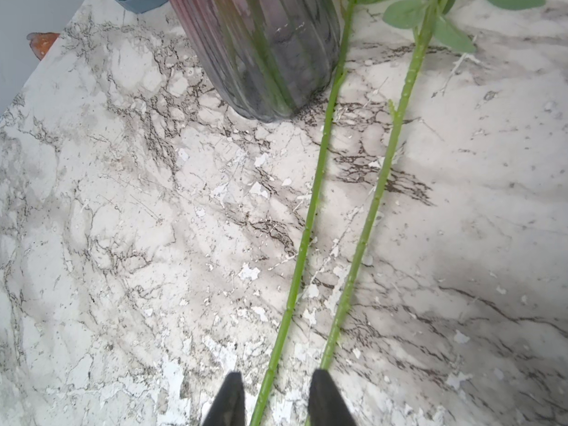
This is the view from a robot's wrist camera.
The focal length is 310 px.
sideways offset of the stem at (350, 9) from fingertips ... 6 centimetres to the right.
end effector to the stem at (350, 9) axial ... 23 centimetres.
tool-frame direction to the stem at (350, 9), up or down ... Up.
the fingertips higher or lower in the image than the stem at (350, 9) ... Lower.
